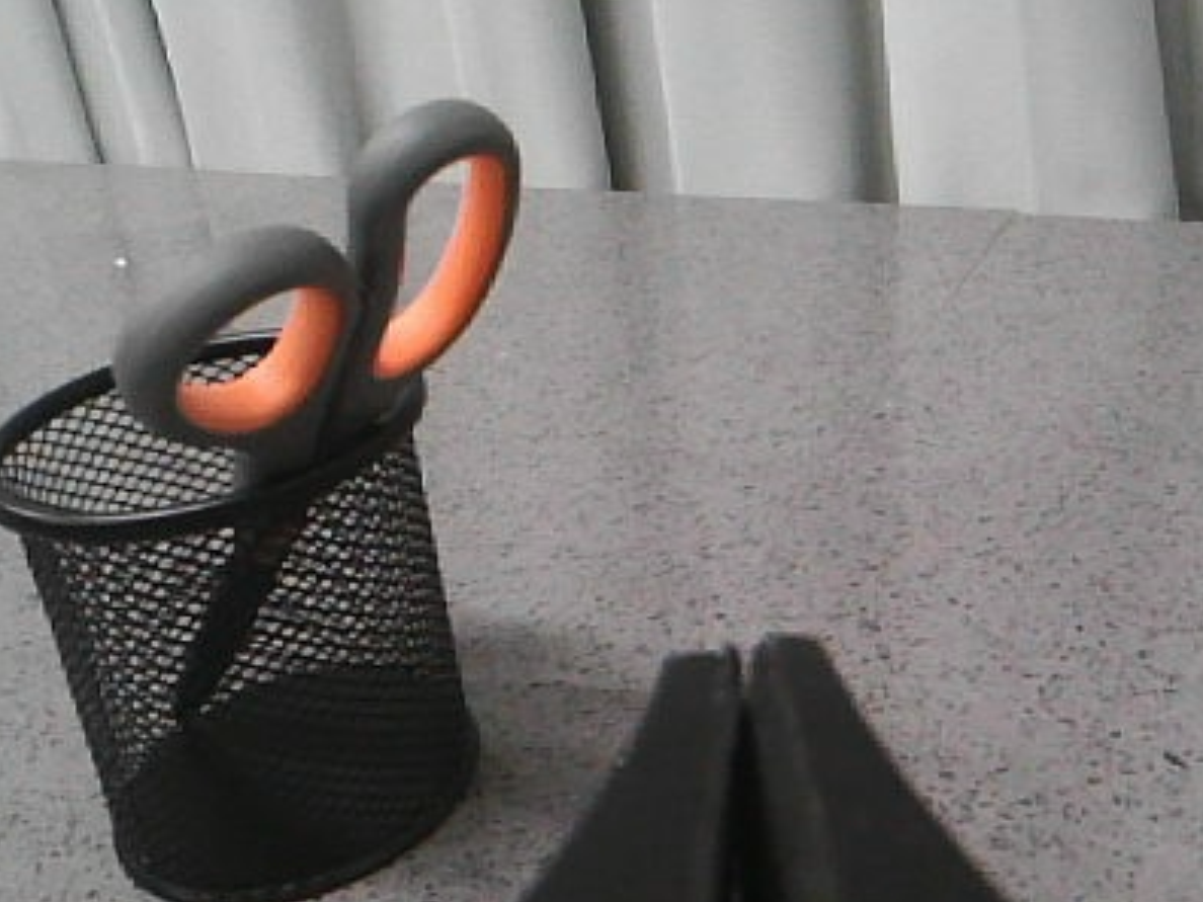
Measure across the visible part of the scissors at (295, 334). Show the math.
Real size ≈ 7.4 cm
Endpoints: (170, 439), (517, 152)
Size in pixels = √((517 - 170)² + (439 - 152)²) = 450 px
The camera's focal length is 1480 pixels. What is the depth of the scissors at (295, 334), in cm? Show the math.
Depth = focal length × real size / size in pixels = 1480 × 7.4 / 450 = 24.3 cm
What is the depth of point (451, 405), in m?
0.54
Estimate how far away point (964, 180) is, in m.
0.70
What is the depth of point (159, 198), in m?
0.82
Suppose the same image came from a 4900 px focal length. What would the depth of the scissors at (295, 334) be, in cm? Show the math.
Depth = focal length × real size / size in pixels = 4900 × 7.4 / 450 = 80.6 cm
